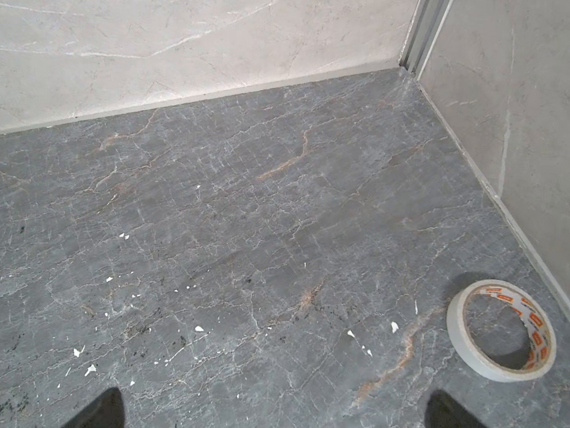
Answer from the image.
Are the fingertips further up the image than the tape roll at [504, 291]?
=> No.
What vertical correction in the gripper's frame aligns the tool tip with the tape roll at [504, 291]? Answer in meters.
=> Down by 0.112 meters.
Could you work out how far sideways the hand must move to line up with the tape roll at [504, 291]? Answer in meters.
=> Right by 0.245 meters.
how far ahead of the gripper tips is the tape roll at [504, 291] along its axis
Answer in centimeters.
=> 19.4 centimeters.
